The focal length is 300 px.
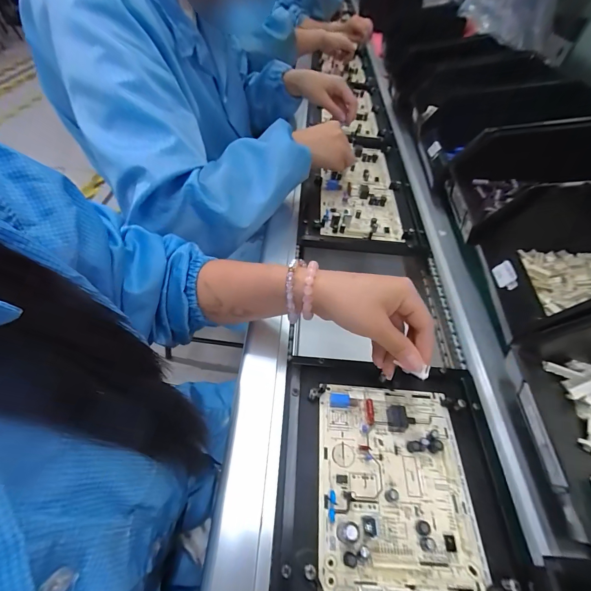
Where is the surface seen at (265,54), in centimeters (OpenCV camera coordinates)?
(-7.1, -57.0, 72.1)

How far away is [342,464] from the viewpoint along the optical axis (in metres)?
0.272

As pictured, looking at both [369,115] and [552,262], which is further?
[369,115]

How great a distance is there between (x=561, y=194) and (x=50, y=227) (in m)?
0.488

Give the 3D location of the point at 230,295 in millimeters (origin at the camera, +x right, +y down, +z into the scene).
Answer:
(-62, 0, 290)

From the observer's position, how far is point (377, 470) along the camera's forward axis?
27.1 cm

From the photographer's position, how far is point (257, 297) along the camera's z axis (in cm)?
28.5

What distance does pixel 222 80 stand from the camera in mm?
544

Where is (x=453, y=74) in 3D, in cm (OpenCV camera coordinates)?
(32.8, -46.0, 63.5)

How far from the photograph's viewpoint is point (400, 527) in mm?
247

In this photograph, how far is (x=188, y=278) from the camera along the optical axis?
11.86 inches

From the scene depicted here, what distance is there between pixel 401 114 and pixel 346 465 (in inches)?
31.15

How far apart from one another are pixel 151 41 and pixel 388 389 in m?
0.464

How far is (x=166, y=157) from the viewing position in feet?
1.108

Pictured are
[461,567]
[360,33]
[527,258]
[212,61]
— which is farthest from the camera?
[360,33]

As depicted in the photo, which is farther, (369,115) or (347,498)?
(369,115)

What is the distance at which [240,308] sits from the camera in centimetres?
29.6

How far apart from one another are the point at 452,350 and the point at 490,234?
0.550 feet

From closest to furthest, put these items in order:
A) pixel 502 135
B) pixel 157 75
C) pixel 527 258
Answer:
pixel 157 75 → pixel 527 258 → pixel 502 135

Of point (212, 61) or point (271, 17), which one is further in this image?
point (271, 17)

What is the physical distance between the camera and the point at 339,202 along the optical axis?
0.513 m

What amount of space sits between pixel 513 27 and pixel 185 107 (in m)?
0.811

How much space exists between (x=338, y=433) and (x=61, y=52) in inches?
19.29
